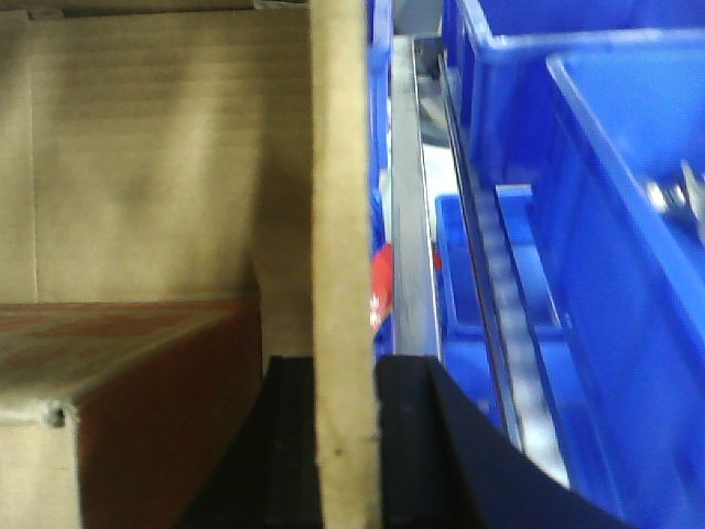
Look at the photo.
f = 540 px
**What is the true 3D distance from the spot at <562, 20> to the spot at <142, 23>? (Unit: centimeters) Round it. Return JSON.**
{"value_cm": 78}

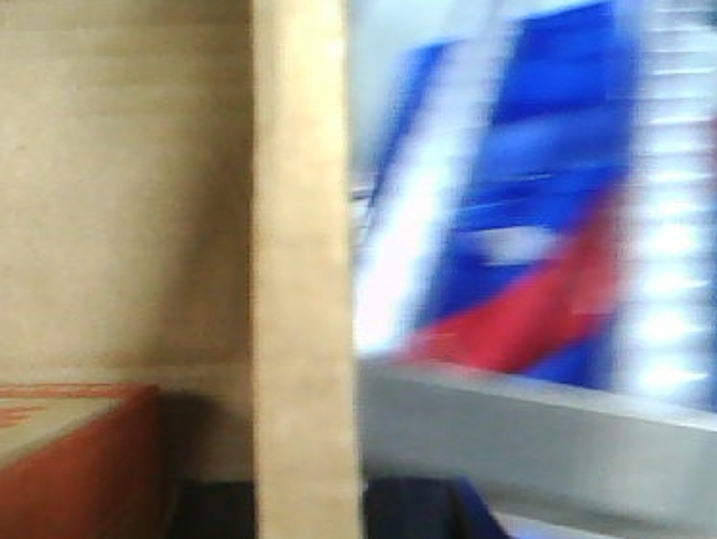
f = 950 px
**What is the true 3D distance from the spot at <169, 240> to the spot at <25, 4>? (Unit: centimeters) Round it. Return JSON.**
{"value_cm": 8}

